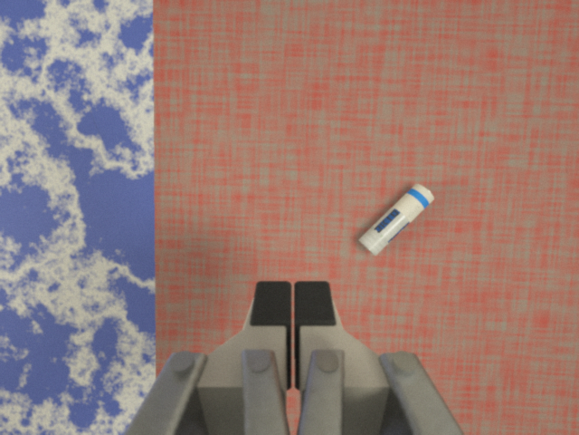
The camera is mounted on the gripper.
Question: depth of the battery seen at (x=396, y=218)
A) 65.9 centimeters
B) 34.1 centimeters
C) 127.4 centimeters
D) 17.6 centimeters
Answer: D

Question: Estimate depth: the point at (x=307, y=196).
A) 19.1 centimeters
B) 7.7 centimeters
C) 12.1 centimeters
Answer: A

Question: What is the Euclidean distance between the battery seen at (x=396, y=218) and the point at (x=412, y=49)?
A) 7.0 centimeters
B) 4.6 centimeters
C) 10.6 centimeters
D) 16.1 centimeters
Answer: C

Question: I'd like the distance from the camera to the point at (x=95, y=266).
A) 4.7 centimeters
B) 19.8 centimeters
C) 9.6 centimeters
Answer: B

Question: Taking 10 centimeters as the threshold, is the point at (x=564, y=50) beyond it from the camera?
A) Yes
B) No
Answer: A

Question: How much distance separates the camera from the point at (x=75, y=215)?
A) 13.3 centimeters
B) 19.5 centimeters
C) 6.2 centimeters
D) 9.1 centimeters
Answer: B

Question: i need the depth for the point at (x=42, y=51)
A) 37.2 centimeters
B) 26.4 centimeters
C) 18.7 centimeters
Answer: C

